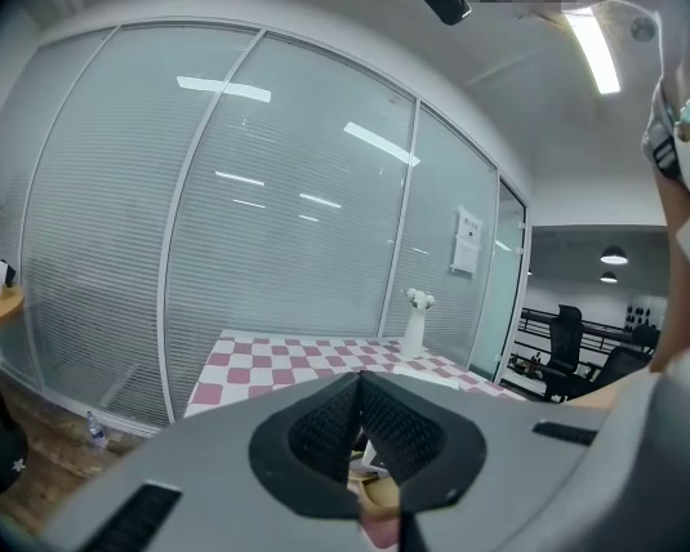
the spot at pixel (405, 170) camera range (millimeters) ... 1024
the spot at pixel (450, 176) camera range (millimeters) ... 1172
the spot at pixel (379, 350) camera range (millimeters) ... 869
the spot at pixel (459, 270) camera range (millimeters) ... 1290
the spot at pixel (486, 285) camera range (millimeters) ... 1447
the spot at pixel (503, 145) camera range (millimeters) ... 1442
